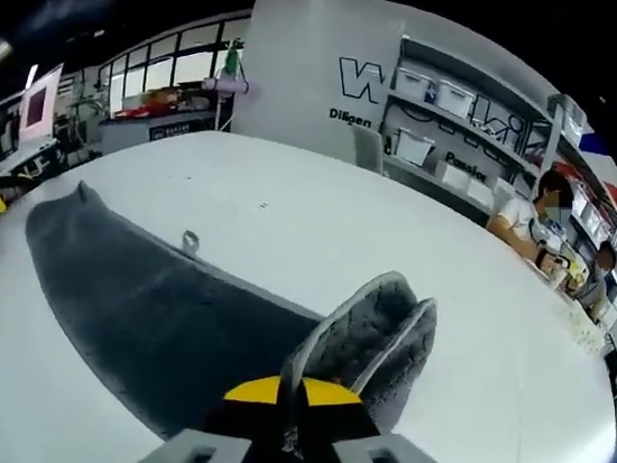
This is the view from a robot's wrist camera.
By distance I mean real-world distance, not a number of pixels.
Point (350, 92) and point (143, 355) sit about 102 in from each other.
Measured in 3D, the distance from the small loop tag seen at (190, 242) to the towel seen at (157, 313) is 5 in.
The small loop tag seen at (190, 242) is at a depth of 11 in.
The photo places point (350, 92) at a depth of 83 in.
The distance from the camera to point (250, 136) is 100 in.
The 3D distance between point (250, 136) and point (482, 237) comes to 100 in.
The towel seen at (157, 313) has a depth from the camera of 7 in.
